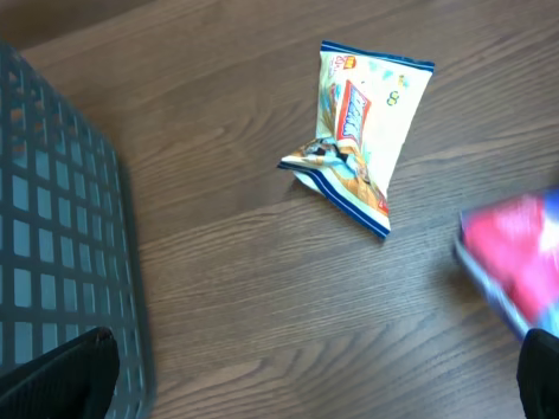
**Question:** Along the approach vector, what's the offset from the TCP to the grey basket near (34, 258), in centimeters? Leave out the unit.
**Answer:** 16.2

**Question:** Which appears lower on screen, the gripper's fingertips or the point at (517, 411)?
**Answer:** the point at (517, 411)

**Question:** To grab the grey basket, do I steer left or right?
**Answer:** left

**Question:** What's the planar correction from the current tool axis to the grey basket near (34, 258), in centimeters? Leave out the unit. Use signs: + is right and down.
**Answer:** -19.9, 7.8

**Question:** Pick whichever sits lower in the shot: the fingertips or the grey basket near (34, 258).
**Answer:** the fingertips

